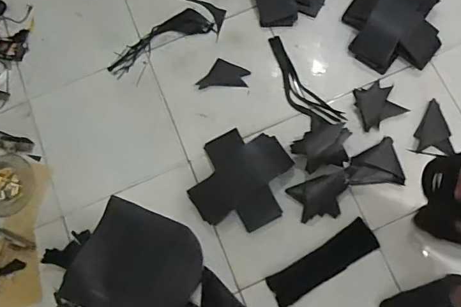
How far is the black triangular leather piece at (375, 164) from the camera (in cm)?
118.1
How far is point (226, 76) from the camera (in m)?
1.299
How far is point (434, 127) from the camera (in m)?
1.206
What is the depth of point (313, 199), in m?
1.166
